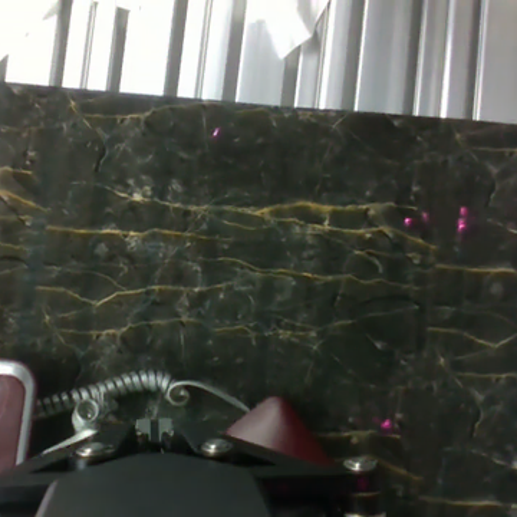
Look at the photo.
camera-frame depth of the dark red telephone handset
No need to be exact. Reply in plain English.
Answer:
389 mm from the camera.
